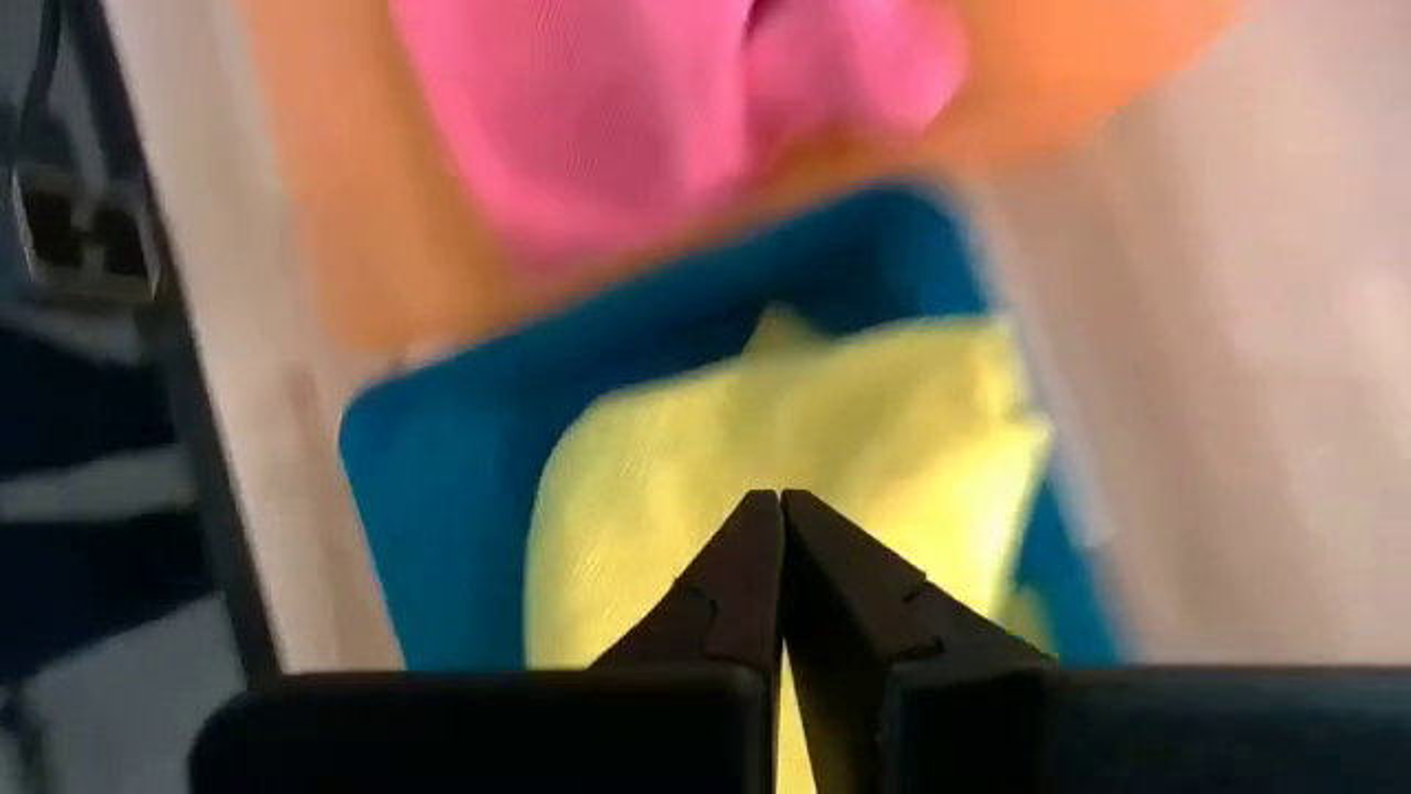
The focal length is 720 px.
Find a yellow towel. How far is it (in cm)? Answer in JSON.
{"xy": [885, 420], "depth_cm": 17.2}
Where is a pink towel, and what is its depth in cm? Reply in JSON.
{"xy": [620, 106], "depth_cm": 20.0}
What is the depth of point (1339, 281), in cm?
21.1
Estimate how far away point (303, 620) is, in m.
0.29
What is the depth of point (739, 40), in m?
0.18
